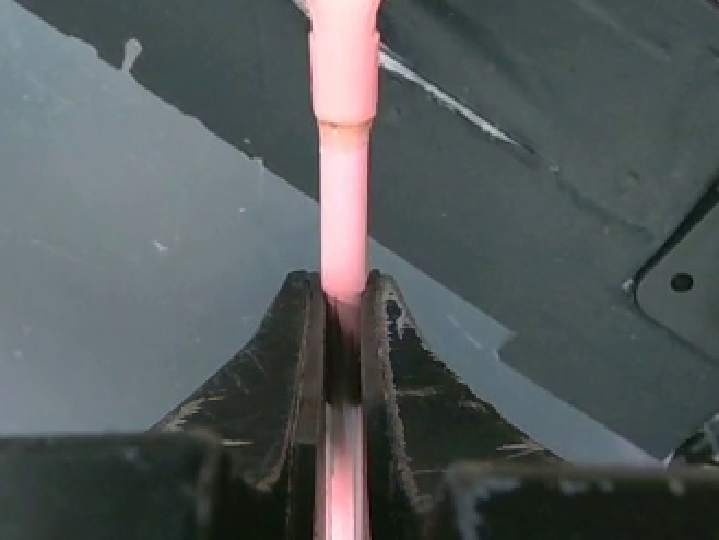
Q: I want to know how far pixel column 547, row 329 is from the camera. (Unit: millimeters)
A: 270 mm
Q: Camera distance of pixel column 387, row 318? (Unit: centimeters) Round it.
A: 12 cm
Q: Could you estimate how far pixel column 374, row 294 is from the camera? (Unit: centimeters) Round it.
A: 13 cm
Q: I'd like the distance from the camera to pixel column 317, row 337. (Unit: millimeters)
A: 112 mm
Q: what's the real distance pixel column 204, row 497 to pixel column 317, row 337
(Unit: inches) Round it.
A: 3 in
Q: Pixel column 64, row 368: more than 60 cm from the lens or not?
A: no
